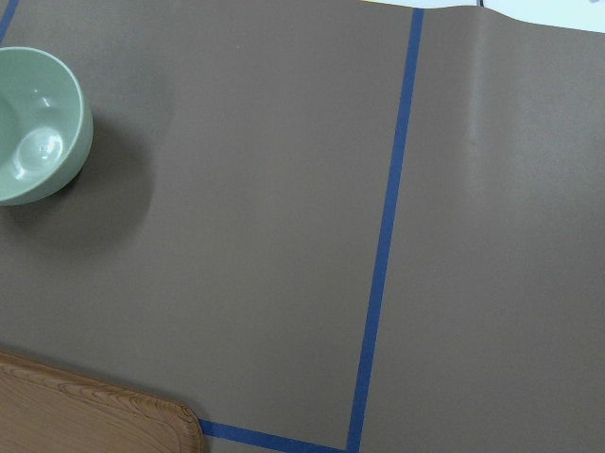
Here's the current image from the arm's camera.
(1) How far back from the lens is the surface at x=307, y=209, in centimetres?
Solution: 37 centimetres
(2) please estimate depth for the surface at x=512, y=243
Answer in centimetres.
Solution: 36 centimetres
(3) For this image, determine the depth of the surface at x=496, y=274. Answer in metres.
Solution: 0.35 metres
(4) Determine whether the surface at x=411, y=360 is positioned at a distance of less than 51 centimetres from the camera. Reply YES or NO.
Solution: YES
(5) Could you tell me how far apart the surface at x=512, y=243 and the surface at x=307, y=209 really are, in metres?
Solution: 0.17 metres
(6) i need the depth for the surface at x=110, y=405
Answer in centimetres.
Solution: 33 centimetres
